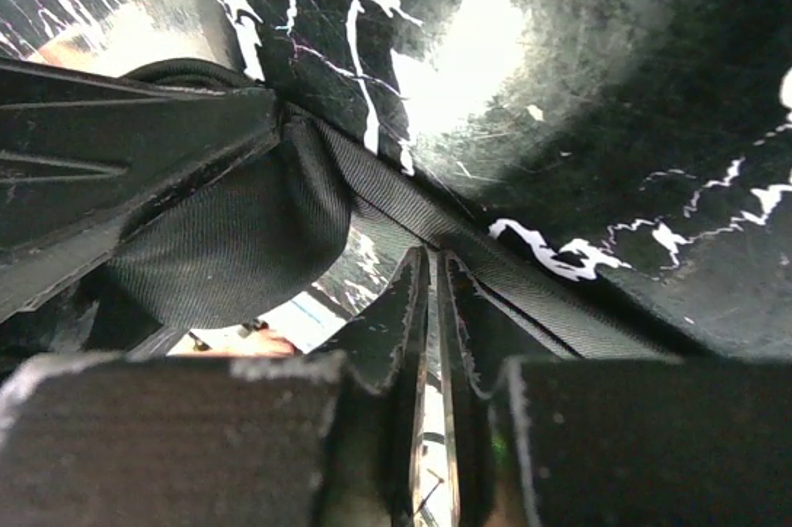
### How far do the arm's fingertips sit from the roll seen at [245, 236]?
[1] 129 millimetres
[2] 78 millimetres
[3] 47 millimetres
[3] 47 millimetres

